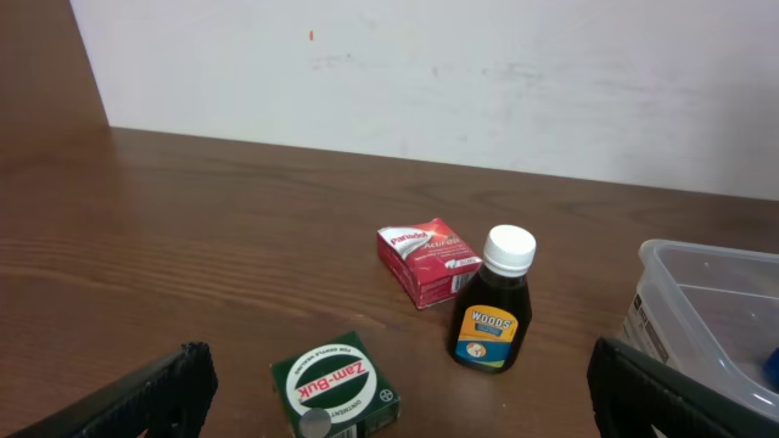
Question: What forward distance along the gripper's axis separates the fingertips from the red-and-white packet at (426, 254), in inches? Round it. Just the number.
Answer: 9

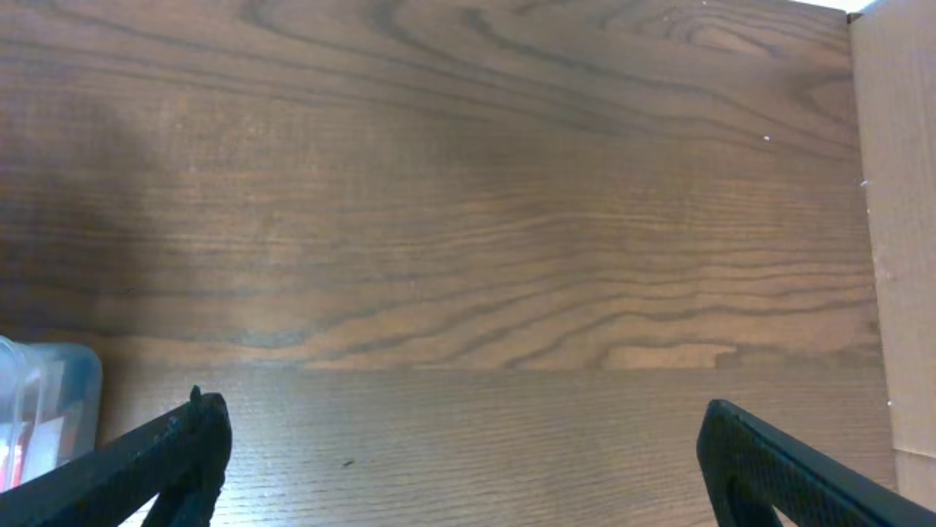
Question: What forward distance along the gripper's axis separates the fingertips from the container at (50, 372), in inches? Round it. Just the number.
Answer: 5

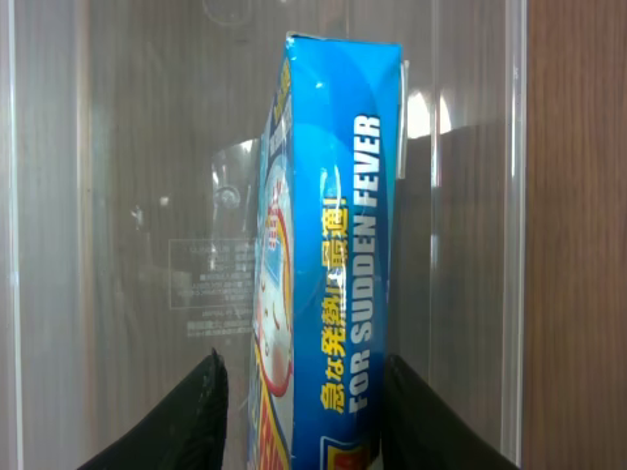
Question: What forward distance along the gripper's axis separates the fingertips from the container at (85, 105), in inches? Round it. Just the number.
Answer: 4

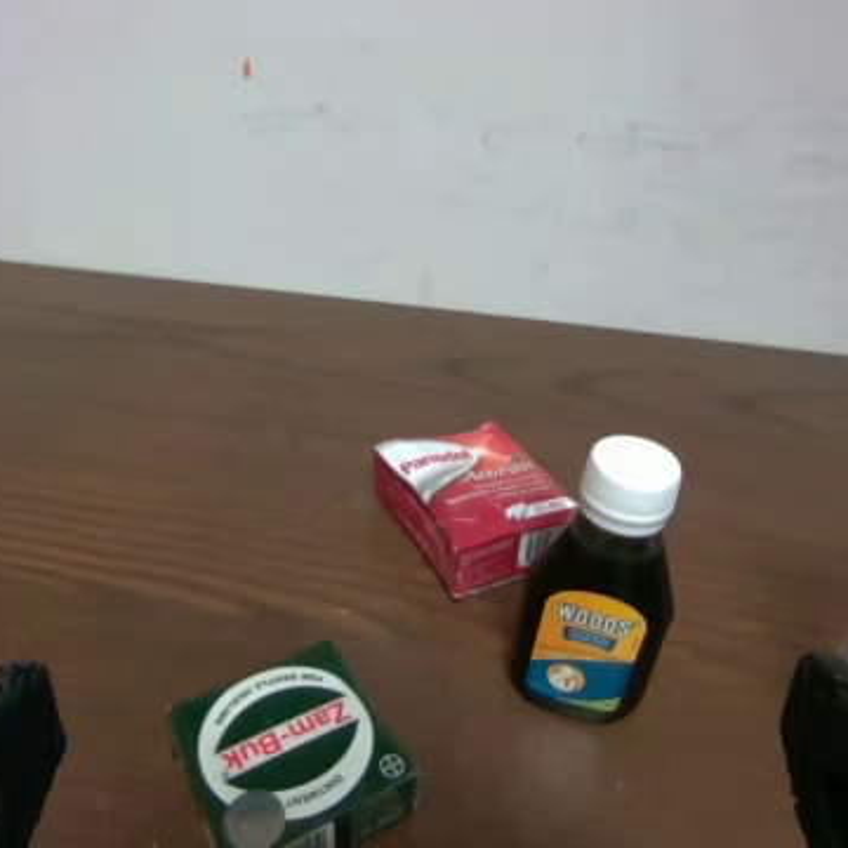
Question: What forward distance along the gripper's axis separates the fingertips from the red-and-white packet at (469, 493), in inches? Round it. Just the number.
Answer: 9

